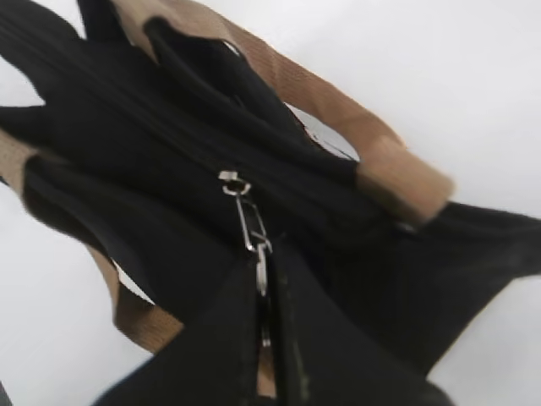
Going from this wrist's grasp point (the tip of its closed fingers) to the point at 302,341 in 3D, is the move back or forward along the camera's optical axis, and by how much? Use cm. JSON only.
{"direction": "back", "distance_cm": 5.0}

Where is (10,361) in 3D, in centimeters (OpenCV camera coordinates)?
(-21.5, 14.3, 34.3)

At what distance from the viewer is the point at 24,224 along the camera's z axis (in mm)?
378

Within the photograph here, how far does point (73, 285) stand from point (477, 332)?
305 mm

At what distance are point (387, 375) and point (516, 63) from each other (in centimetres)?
30.7

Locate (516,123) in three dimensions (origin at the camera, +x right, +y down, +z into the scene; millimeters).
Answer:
(167, -44, 286)

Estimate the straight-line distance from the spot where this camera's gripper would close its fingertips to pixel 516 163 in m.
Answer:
0.23

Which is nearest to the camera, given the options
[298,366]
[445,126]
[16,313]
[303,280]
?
[298,366]

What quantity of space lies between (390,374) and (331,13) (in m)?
0.34

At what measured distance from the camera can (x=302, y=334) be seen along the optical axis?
0.242ft

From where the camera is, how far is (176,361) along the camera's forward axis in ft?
0.21

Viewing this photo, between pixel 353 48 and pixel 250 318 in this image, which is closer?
pixel 250 318

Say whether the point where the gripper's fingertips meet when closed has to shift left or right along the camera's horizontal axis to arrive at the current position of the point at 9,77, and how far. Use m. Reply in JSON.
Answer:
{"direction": "left", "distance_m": 0.271}

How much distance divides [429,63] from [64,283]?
343 mm

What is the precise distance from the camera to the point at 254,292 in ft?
0.29

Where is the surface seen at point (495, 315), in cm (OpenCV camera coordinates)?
(13.9, 7.9, 26.0)

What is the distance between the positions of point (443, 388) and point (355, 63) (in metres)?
0.24

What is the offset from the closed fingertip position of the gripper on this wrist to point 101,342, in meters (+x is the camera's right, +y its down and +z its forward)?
(-0.133, 0.096, 0.206)

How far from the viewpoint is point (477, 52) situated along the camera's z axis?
1.011 ft

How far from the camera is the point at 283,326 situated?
0.08 meters

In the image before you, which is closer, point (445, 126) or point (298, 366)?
point (298, 366)

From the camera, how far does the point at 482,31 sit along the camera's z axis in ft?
1.02

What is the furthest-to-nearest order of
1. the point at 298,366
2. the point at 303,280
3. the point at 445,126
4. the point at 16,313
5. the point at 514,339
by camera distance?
the point at 16,313
the point at 445,126
the point at 514,339
the point at 303,280
the point at 298,366

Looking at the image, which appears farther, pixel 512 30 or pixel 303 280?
pixel 512 30

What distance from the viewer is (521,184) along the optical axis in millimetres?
276

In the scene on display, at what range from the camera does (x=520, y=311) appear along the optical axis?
0.844ft

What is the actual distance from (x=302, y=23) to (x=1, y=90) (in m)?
0.32
